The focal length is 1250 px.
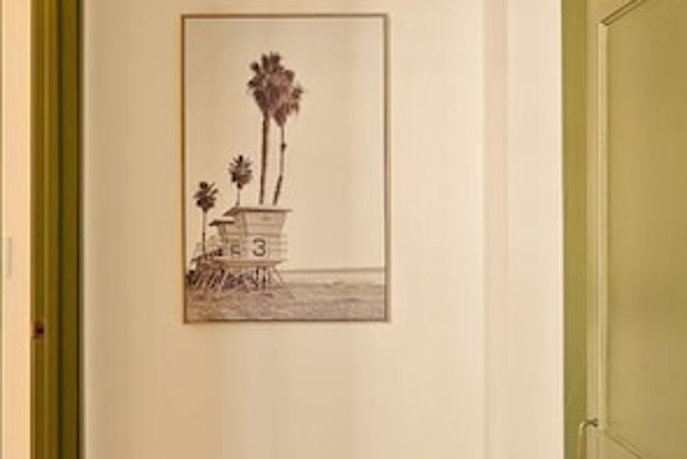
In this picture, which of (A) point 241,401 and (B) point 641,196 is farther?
(A) point 241,401

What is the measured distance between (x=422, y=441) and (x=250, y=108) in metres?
1.15

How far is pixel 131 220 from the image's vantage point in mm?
3812

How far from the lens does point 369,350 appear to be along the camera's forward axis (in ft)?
12.6

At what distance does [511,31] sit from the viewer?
3.47m

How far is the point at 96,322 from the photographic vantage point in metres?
3.80

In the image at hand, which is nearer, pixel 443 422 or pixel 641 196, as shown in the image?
pixel 641 196

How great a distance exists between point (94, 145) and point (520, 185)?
1297 millimetres

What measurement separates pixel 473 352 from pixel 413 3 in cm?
108

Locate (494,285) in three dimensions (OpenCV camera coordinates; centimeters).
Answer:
(44, 16, 367)

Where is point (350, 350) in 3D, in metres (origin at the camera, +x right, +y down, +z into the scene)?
(0.02, 0.37, 3.84)

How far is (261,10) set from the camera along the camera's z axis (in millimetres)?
3836

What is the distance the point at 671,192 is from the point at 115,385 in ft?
7.81

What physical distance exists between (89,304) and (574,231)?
1460 mm

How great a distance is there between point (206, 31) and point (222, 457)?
1.30 m

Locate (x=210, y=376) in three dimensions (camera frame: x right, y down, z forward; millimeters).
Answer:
(-407, 449, 3821)

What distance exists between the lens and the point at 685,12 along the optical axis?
1.73 m

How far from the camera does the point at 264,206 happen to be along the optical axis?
151 inches

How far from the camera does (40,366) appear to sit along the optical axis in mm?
3610

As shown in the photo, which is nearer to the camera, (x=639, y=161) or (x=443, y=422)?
(x=639, y=161)

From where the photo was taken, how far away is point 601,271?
2.18 m
